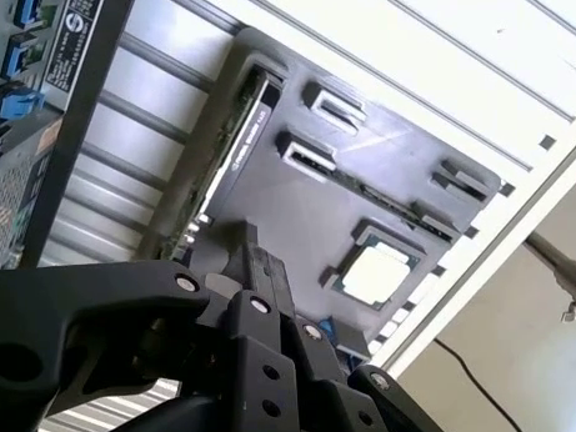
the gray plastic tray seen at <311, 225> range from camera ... 37.6 cm
